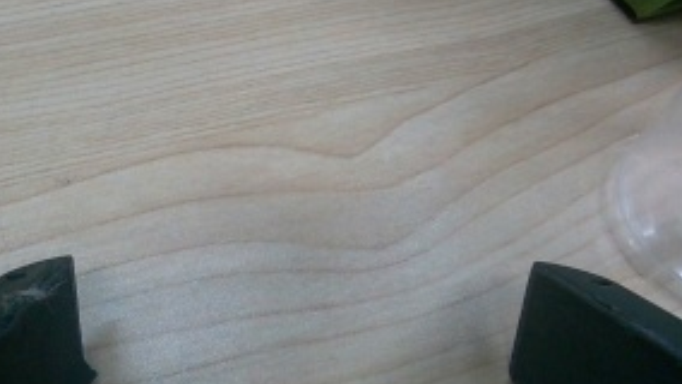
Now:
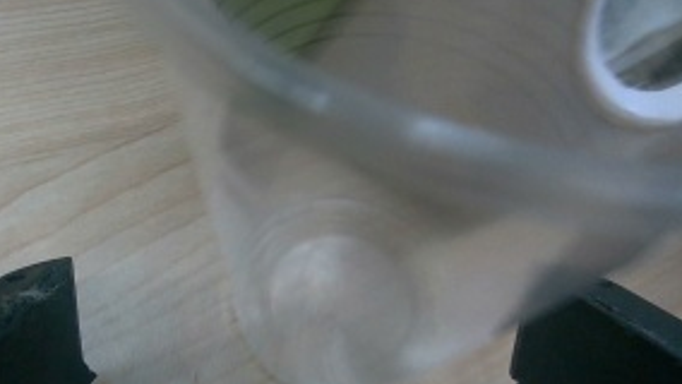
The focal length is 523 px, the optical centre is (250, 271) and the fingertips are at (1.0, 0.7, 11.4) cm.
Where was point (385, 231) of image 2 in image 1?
out of view
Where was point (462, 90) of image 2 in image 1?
out of view
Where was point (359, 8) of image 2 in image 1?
out of view
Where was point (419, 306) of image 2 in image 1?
out of view
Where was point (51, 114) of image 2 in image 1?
[412, 46]
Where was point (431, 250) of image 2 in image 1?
out of view
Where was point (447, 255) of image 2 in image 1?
out of view
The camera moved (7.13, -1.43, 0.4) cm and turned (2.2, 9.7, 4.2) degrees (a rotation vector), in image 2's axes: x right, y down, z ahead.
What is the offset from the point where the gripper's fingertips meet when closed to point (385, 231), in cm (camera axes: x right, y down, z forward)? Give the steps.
Match in image 1: out of view, so can't triangulate
Estimated depth ≈ 11.5 cm
Right of the camera = (x − centre x) × depth / focal length = (385 − 250) × 11.5 / 523 = 3.0 cm
Down from the camera = (y − centre y) × depth / focal length = (231 − 271) × 11.5 / 523 = -0.9 cm
From the fingertips = (right, down, depth) − fingertips = (3.0, -0.9, 11.5) − (1.0, 0.7, 11.4) = (2.0, -1.6, 0.1) cm
Between the fingers? maybe
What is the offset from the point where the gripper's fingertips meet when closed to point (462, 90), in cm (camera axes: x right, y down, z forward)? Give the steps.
Match in image 1: out of view, so can't triangulate
Estimated depth ≈ 15.3 cm
Right of the camera = (x − centre x) × depth / focal length = (462 − 250) × 15.3 / 523 = 6.2 cm
Down from the camera = (y − centre y) × depth / focal length = (90 − 271) × 15.3 / 523 = -5.3 cm
From the fingertips = (right, down, depth) − fingertips = (6.2, -5.3, 15.3) − (1.0, 0.7, 11.4) = (5.2, -6.0, 3.9) cm
Between the fingers? no
